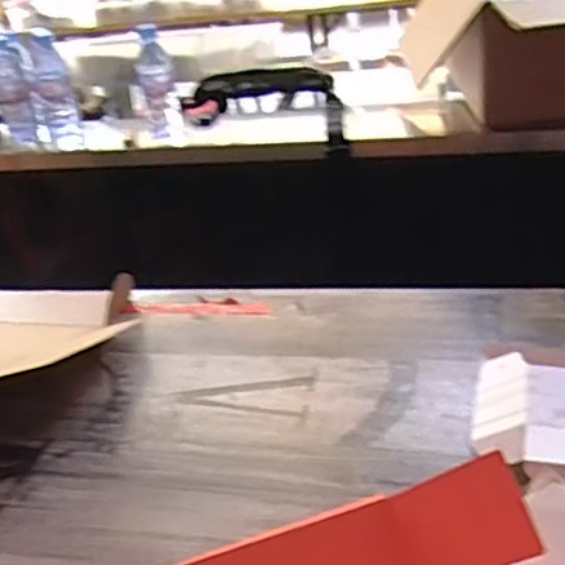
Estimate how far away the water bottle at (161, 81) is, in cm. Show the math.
Edge pixels: (146, 24), (165, 138)
Actual size ~ 19.6 cm
Apparent size = sqrt((165 - 146)**2 + (138 - 24)**2) = 116 px
Focal length ~ 750 px
Depth = focal length * actual size / apparent size = 750 * 19.6 / 116 = 126.7 cm
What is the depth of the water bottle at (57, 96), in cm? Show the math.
Edge pixels: (35, 27), (73, 150)
Actual size ~ 23.5 cm
Apparent size = sqrt((73 - 35)**2 + (150 - 27)**2) = 129 px
Depth = focal length * actual size / apparent size = 750 * 23.5 / 129 = 136.6 cm
